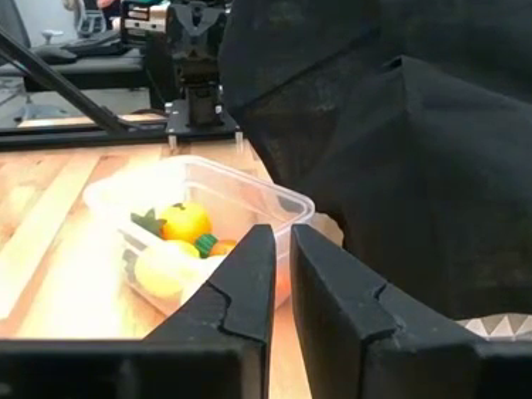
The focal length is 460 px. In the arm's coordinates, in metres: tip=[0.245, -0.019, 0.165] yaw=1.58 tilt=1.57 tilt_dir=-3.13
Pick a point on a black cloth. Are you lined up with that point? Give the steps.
Black cloth: at (409, 101)
Going straight down, the gripper lands: below the picture
Offset right in the picture ≈ 0.089 m
Offset up in the picture ≈ 0.181 m
Picture right, in the arm's axes = (cos(yaw), sin(yaw)) = (cos(1.58), sin(1.58)) = (-0.009, 1.000)
Picture up, in the arm's axes = (-sin(yaw), cos(yaw)) = (-1.000, -0.009)
Move = offset right * picture right + offset up * picture up = 0.089 * (-0.009, 1.000) + 0.181 * (-1.000, -0.009) = (-0.182, 0.087) m
Goal = tip + move = (0.245, -0.019) + (-0.182, 0.087) = (0.063, 0.068) m
Distance to move = sqrt((-0.182)^2 + 0.087^2) = 0.202 m
Lined up (within 0.02 m)? 0.202 >= 0.02, so no
